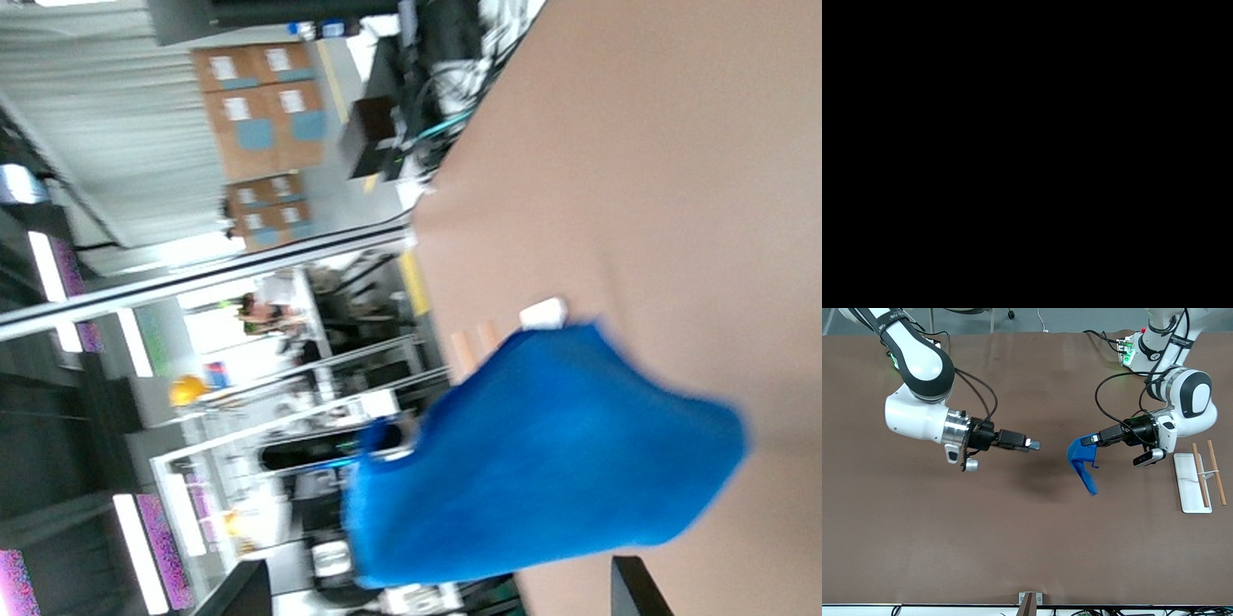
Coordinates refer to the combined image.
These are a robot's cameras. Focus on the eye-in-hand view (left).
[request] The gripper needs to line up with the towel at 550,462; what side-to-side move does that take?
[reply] right 4.2 centimeters
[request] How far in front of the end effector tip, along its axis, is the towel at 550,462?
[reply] 7.9 centimeters
